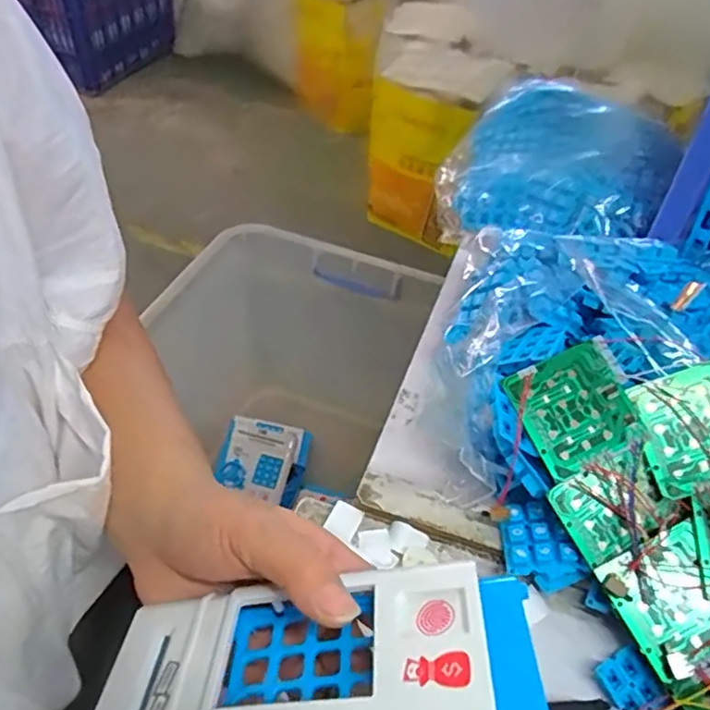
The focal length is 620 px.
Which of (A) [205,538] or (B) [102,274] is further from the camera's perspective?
(B) [102,274]

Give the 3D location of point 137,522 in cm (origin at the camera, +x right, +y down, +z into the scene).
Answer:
(-9.7, 7.6, 27.7)

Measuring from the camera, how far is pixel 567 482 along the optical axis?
36.2 centimetres

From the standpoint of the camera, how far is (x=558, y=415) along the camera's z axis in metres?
0.376

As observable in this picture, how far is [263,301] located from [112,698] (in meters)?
1.249

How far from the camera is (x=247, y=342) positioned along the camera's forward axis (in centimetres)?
143.0

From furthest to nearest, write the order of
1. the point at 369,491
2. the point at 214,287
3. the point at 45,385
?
the point at 214,287 > the point at 369,491 > the point at 45,385

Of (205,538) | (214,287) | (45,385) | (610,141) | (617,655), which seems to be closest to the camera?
(205,538)

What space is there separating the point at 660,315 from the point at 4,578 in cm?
40.1

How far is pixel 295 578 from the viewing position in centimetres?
22.3

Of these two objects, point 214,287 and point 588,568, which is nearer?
point 588,568

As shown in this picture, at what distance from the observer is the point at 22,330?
0.969 feet

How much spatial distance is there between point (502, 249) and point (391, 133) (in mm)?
1334

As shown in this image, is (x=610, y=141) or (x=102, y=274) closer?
(x=102, y=274)

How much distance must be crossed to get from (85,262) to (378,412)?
105.9cm

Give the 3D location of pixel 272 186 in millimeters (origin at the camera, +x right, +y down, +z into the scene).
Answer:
(-287, -584, 2300)

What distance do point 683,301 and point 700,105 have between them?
5.059 ft

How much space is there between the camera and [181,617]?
24.6cm

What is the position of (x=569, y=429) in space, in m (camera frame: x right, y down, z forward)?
(0.131, 0.046, 0.372)

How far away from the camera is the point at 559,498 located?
361 millimetres

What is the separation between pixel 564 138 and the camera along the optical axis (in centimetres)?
64.3

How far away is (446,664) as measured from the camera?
0.659ft

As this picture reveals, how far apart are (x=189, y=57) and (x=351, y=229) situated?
40.04 inches
